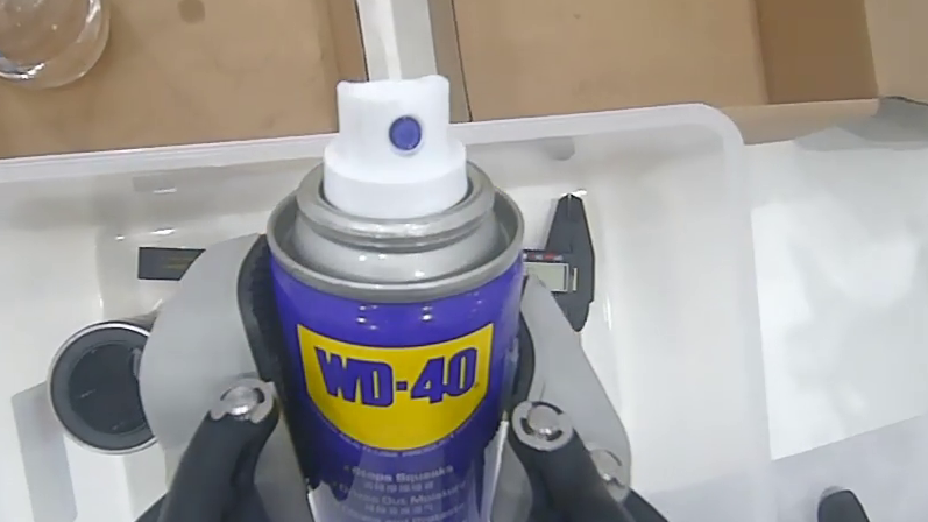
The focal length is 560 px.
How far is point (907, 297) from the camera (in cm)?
34.6
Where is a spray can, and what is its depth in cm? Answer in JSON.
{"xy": [392, 246], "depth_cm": 8.7}
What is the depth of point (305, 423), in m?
0.11
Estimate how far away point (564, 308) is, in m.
0.30
